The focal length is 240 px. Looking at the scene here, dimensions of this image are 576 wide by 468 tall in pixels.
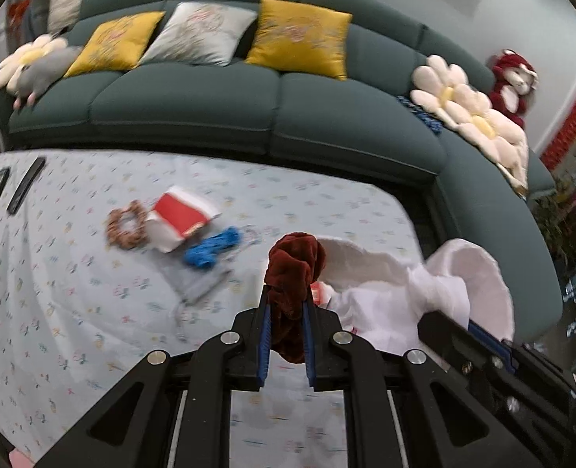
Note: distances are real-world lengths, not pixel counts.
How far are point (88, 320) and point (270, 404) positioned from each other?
237mm

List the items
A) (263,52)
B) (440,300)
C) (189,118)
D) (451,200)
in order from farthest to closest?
(263,52)
(451,200)
(189,118)
(440,300)

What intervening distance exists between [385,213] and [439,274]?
149 millimetres

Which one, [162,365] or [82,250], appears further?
[82,250]

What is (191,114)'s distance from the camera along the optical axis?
0.649 metres

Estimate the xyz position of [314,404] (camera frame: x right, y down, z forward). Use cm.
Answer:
(3.0, 19.3, 22.3)

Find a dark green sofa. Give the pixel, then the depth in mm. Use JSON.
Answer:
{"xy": [246, 103], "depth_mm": 672}

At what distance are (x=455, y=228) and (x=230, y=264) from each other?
0.765 m

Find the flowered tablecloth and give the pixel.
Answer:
(68, 287)

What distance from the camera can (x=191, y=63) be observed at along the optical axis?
724 mm

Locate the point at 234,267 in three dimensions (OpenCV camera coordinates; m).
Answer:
(-0.068, 0.043, 0.301)

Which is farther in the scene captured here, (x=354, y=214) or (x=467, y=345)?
(x=354, y=214)

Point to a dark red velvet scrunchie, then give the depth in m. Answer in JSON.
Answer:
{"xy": [294, 268], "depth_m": 0.105}

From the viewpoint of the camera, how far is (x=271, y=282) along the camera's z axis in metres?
0.105

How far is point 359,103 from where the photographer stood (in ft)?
2.575

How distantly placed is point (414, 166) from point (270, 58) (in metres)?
0.727

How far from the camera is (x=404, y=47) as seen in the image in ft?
3.040

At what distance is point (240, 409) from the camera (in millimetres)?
206

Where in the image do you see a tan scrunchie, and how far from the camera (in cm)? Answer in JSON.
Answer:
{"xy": [125, 225], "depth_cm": 29.2}

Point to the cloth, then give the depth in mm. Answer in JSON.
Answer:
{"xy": [435, 291], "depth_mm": 103}

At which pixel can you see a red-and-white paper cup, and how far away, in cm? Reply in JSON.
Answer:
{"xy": [179, 218], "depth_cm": 27.5}

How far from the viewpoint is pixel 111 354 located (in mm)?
198

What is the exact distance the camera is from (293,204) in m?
0.382
